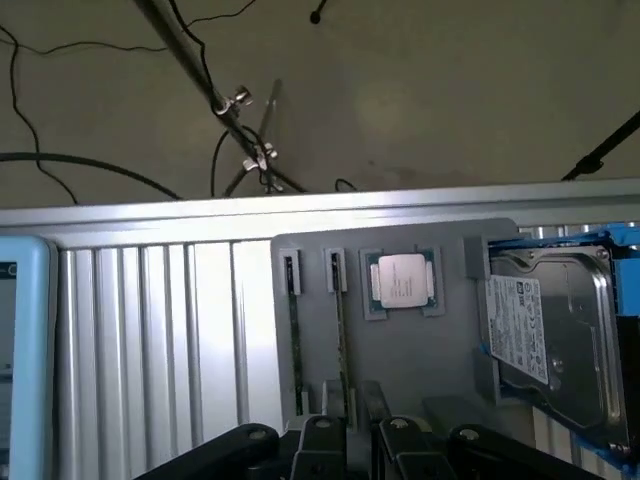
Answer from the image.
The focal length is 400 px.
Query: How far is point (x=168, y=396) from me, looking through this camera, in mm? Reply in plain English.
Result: Along the camera's viewing axis, point (x=168, y=396) is 333 mm out.
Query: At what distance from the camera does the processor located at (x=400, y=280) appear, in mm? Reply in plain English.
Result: The estimated depth of the processor located at (x=400, y=280) from the camera is 315 mm.
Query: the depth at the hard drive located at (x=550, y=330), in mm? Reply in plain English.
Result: The depth of the hard drive located at (x=550, y=330) is 222 mm.
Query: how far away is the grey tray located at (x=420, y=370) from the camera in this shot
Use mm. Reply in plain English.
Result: The depth of the grey tray located at (x=420, y=370) is 325 mm.
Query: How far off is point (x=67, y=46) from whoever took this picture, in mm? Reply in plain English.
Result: In camera coordinates, point (x=67, y=46) has a depth of 1231 mm.
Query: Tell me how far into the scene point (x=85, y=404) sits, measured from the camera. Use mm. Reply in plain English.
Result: Looking through the camera, point (x=85, y=404) is about 331 mm away.
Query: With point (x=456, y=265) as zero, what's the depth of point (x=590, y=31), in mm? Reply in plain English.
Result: The depth of point (x=590, y=31) exceeds that of point (x=456, y=265) by 918 mm.
